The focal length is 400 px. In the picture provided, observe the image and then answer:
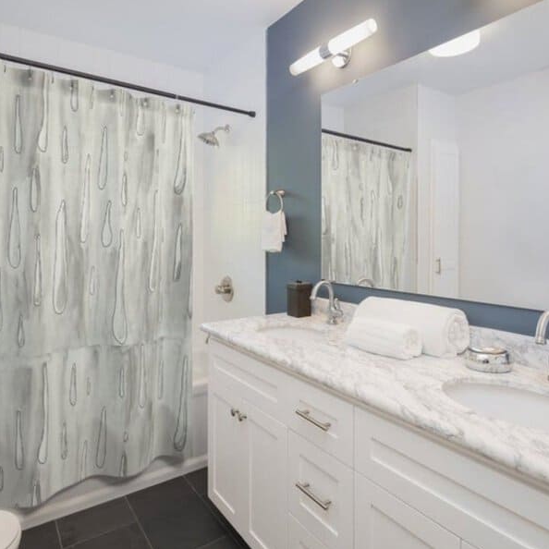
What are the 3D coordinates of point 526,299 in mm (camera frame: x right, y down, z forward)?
(747, 76, 1177)

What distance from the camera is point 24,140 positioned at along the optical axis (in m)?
1.66

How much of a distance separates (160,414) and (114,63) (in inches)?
82.2

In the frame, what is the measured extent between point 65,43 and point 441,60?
205cm

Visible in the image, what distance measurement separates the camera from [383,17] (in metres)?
1.54

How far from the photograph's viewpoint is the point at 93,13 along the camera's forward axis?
6.52 feet

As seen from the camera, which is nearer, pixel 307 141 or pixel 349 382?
pixel 349 382

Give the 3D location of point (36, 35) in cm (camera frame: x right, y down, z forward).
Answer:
(-131, -131, 217)

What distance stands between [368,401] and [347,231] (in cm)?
97

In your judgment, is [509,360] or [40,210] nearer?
[509,360]

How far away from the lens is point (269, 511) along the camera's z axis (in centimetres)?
135

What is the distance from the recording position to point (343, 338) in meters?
1.47

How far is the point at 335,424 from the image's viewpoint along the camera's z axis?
1.07 metres

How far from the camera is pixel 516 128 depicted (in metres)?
1.19

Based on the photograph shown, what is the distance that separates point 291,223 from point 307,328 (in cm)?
60

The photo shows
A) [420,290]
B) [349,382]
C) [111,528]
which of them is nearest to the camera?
[349,382]

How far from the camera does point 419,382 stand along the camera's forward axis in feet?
3.29

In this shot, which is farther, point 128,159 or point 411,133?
point 128,159

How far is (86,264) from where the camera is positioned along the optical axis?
181 cm

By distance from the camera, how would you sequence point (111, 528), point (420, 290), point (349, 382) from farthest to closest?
1. point (111, 528)
2. point (420, 290)
3. point (349, 382)

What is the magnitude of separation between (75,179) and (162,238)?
18.2 inches

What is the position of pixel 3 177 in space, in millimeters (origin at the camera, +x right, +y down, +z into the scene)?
(-1111, -395, 1621)

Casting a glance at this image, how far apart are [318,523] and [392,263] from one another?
3.11 feet
